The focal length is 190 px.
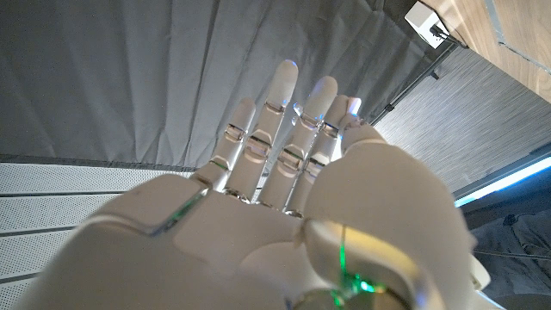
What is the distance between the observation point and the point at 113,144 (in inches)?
24.61

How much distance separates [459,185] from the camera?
56.73 inches

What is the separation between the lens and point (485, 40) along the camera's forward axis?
16.21 inches

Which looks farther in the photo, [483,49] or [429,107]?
[429,107]

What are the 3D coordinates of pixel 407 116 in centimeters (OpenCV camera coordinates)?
(111.6, -36.2, 166.1)

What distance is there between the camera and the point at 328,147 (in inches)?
4.56

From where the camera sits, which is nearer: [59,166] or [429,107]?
[59,166]

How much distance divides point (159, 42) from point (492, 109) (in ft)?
6.222

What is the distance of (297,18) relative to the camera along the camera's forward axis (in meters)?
0.507

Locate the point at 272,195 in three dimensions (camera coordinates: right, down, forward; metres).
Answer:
(-0.004, 0.018, 0.106)

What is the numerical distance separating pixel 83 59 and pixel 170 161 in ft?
1.261

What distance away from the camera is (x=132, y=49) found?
44.8 cm

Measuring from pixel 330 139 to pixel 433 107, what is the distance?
1.882m

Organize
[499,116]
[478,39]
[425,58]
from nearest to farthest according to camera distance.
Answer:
[478,39] < [425,58] < [499,116]

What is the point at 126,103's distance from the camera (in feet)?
1.769

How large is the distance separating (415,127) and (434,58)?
1058mm

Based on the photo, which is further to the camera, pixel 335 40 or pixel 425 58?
pixel 425 58

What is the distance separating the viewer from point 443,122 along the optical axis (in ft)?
4.843

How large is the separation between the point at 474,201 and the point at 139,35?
205.4 cm

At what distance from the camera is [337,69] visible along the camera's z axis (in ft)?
2.163

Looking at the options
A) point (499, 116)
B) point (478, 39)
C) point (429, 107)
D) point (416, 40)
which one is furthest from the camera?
point (429, 107)

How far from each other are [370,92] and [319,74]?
270mm

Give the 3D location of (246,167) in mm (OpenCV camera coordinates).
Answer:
(-18, 3, 109)
